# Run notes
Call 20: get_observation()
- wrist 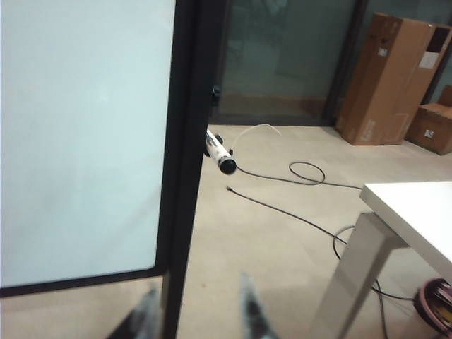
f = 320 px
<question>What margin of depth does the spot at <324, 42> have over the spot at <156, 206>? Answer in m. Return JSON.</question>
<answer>{"estimate_m": 2.294}</answer>
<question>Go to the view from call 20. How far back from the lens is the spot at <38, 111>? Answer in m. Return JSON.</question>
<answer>{"estimate_m": 0.260}</answer>
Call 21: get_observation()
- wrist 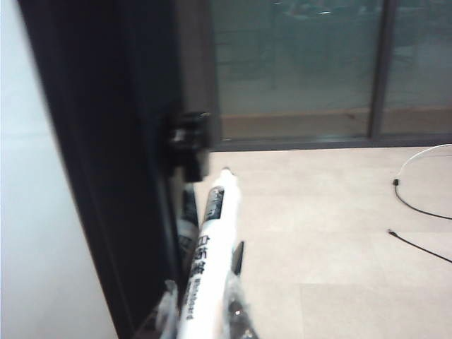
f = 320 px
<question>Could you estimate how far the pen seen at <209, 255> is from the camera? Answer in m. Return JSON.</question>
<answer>{"estimate_m": 0.115}</answer>
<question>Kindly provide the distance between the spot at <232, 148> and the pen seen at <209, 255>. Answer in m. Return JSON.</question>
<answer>{"estimate_m": 2.106}</answer>
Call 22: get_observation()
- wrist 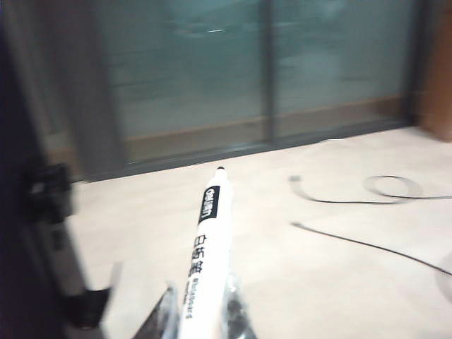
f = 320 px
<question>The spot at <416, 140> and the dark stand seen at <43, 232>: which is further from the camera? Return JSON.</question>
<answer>{"estimate": "spot at <416, 140>"}</answer>
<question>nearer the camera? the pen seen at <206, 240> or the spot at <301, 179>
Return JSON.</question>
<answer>{"estimate": "pen seen at <206, 240>"}</answer>
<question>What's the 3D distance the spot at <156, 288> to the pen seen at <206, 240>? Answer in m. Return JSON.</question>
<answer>{"estimate_m": 1.260}</answer>
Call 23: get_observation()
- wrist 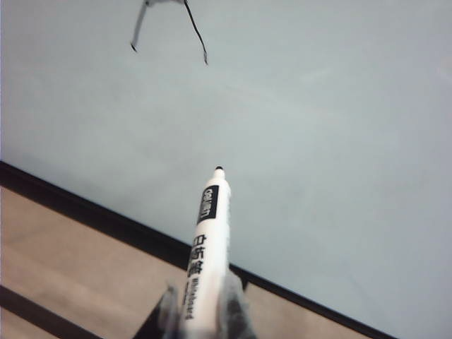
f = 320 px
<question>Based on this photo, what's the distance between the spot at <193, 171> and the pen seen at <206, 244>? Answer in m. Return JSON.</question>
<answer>{"estimate_m": 0.236}</answer>
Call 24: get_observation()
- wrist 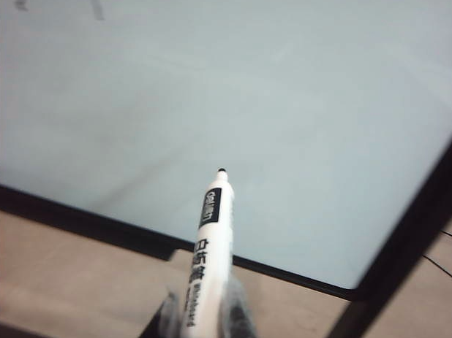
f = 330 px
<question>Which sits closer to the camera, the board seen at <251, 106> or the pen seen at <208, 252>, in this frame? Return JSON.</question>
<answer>{"estimate": "pen"}</answer>
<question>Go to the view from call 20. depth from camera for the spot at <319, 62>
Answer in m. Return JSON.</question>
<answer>{"estimate_m": 2.719}</answer>
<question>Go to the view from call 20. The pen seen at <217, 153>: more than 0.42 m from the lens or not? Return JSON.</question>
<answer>{"estimate": false}</answer>
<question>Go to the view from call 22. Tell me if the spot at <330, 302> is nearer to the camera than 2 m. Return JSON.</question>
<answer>{"estimate": true}</answer>
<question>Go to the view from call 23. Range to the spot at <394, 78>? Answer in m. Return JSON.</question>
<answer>{"estimate_m": 0.243}</answer>
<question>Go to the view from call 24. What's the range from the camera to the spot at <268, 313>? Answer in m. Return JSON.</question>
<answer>{"estimate_m": 1.141}</answer>
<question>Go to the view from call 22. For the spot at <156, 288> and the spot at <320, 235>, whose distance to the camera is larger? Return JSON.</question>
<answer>{"estimate": "spot at <320, 235>"}</answer>
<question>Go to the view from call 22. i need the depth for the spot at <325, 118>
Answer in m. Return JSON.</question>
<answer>{"estimate_m": 2.438}</answer>
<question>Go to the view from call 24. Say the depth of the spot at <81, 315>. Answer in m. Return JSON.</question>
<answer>{"estimate_m": 1.026}</answer>
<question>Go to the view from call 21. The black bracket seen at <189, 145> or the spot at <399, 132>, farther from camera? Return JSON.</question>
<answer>{"estimate": "spot at <399, 132>"}</answer>
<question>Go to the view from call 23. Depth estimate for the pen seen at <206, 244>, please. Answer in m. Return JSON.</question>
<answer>{"estimate_m": 0.116}</answer>
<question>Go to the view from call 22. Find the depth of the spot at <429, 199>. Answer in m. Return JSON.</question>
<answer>{"estimate_m": 1.708}</answer>
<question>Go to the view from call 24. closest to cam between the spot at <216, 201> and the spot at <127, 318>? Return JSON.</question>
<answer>{"estimate": "spot at <216, 201>"}</answer>
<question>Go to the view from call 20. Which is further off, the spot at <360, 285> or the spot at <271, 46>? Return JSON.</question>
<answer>{"estimate": "spot at <271, 46>"}</answer>
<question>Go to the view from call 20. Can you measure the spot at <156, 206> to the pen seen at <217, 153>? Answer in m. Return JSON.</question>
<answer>{"estimate_m": 0.100}</answer>
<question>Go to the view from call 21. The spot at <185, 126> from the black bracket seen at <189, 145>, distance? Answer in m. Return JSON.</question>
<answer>{"estimate_m": 0.006}</answer>
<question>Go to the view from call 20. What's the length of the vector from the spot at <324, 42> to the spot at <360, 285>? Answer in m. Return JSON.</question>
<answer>{"estimate_m": 2.520}</answer>
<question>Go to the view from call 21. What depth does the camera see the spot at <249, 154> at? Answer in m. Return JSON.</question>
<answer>{"estimate_m": 2.220}</answer>
